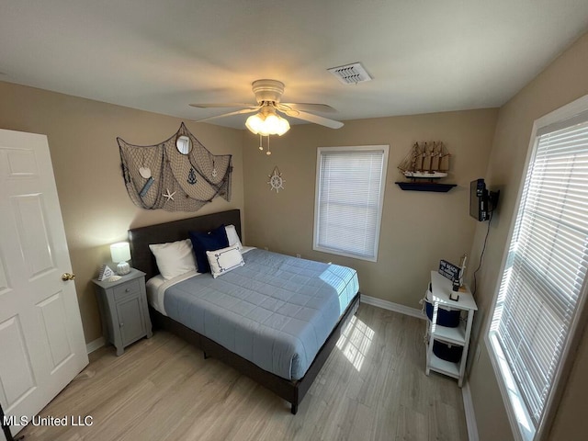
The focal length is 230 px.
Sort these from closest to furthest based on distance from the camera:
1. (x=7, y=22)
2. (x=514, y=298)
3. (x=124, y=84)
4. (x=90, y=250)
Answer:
(x=7, y=22), (x=514, y=298), (x=124, y=84), (x=90, y=250)

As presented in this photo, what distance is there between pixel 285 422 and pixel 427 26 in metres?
2.58

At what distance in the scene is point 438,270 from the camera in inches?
106

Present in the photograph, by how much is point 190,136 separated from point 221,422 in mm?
3104

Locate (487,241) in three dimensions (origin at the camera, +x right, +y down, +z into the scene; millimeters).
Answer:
(1765, 189, 2102)

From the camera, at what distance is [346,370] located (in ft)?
7.22

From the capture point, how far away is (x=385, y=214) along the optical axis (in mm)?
3000

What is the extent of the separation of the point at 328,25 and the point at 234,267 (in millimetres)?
2555

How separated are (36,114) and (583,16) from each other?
3446mm

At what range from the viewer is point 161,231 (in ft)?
9.24

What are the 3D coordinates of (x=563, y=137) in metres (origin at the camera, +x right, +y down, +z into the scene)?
(1.40, -0.43, 1.20)

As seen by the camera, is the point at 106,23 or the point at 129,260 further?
the point at 129,260

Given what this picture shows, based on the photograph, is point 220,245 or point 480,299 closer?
point 480,299

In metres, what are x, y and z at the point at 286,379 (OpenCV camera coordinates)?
(-0.06, 1.20, 1.74)

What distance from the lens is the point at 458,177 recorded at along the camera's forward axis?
2559 millimetres

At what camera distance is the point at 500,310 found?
1665 mm

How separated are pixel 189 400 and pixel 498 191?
3062 millimetres

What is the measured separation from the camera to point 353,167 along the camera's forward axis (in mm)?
3123

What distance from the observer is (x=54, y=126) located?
6.53ft

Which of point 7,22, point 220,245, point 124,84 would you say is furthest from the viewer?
point 220,245

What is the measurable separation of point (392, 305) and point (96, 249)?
3.57m

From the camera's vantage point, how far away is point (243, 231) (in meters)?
4.26

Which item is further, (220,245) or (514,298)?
(220,245)
